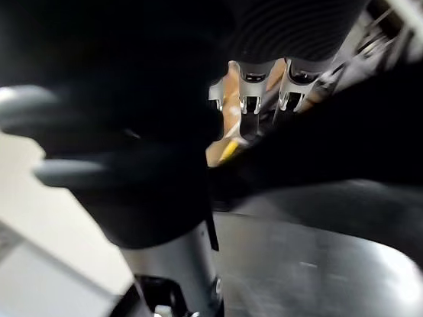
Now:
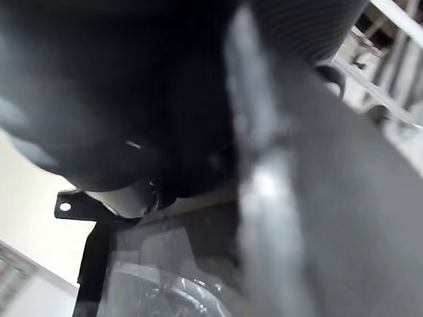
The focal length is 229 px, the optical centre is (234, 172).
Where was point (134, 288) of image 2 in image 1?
hidden
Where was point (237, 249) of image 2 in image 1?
hidden
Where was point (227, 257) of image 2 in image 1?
hidden
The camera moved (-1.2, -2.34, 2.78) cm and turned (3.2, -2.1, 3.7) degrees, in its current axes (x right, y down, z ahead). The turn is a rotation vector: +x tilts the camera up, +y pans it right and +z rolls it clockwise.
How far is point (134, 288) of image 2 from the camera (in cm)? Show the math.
Same point in image 1: hidden, so can't triangulate
Depth by eye ≈ 12.0 cm
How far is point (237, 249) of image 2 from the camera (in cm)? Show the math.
Same point in image 1: hidden, so can't triangulate
Depth by eye ≈ 9.1 cm
